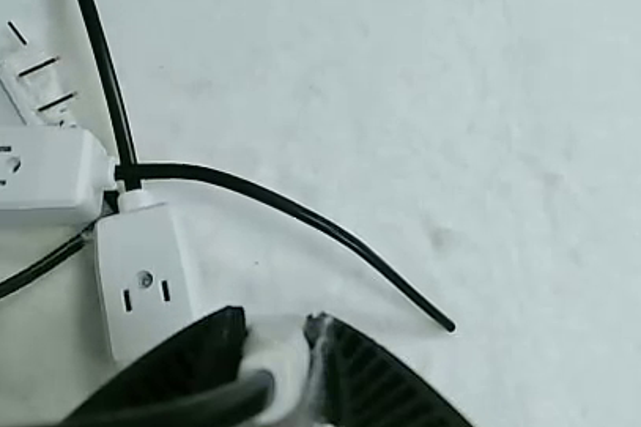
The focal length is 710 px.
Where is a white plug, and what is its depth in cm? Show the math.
Position in the image: (140, 262)
Opposite edges: (100, 284), (185, 267)
Apparent size = sqrt((185 - 100)^2 + (284 - 267)^2) = 87 px
Real size: about 2.7 cm
Distance = focal length * real size / apparent size = 710 * 2.7 / 87 = 22.0 cm
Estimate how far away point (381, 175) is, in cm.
25.3
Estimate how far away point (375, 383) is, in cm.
12.0
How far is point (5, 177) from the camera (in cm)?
23.1
